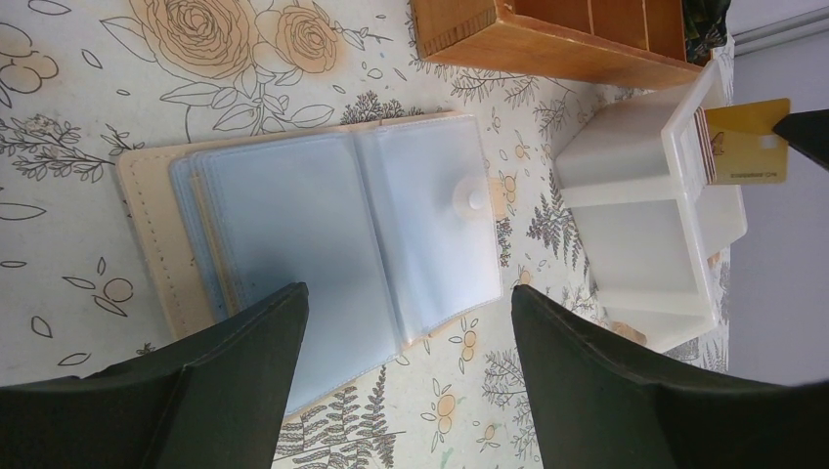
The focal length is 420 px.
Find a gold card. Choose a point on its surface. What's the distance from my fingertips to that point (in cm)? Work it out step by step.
Where the fingertips would meet: at (410, 292), depth ≈ 14.9 cm
Gold card: at (750, 149), depth ≈ 27.5 cm
Forward = object depth - fingertip depth = 27.5 - 14.9 = 12.6 cm
Right of the fingertips ≈ 22.3 cm
Down from the fingertips ≈ -7.8 cm
Straight-line distance = √(forward² + right² + down²) = √(12.6² + 22.3² + (-7.8)²) = 26.8 cm
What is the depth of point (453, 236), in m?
0.20
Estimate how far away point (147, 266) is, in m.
0.13
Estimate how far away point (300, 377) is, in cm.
15.1
